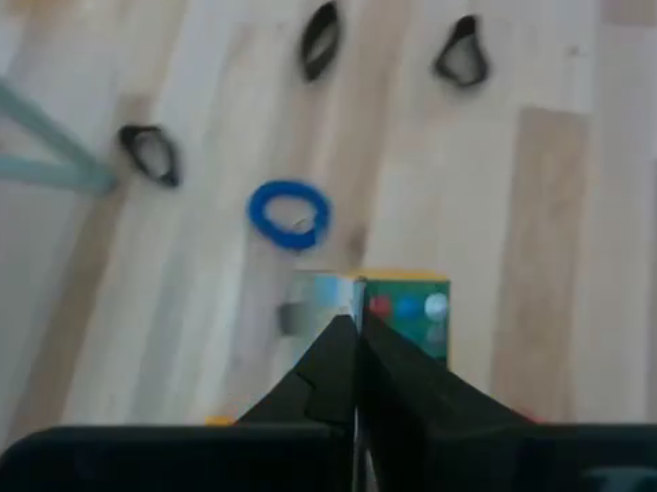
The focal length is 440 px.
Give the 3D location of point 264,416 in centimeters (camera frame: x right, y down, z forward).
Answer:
(-0.9, 2.3, 6.0)

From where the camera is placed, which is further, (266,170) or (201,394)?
(266,170)

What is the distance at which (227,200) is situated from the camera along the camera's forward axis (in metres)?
0.311

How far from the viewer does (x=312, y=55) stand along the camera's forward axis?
1.096 feet

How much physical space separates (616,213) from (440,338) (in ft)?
0.736

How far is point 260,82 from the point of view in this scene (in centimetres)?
33.4

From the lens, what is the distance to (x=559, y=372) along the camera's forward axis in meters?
0.269

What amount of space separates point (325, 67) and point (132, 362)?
0.249 m

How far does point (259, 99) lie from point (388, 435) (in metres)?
0.298

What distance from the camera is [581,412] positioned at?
0.263 meters

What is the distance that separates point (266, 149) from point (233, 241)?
0.071 m

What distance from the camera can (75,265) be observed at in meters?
0.305

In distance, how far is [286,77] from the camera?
1.094 feet

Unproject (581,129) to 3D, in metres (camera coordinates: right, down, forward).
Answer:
(0.174, -0.081, 0.308)

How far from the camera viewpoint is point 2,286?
0.999 feet

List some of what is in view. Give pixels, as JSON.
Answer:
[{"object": "blue ring", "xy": [289, 216]}]
